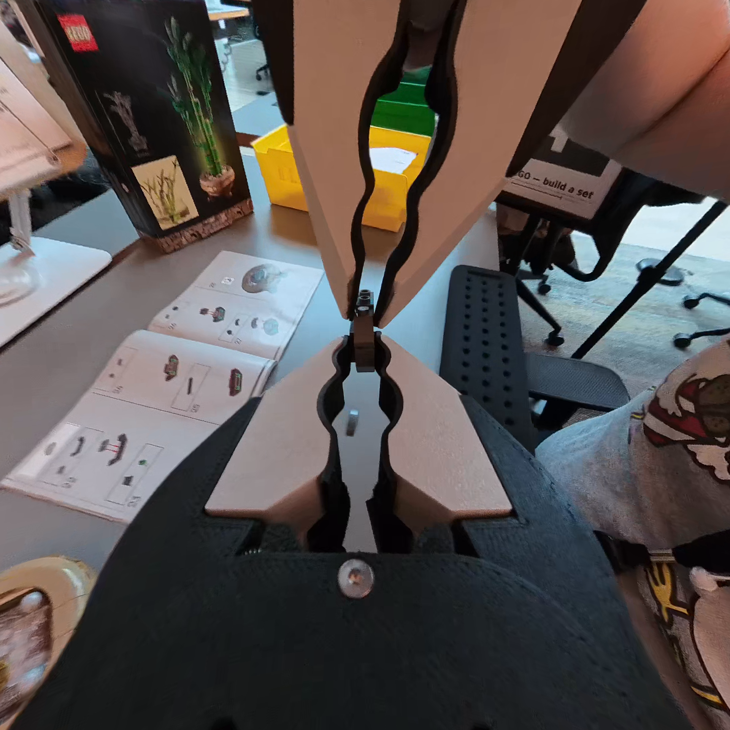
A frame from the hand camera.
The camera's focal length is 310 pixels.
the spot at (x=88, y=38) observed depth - 0.319 m.
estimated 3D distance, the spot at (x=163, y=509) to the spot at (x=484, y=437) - 0.077 m.
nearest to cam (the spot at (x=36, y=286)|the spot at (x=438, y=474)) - The spot at (x=438, y=474).
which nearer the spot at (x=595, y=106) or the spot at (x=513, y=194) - The spot at (x=595, y=106).
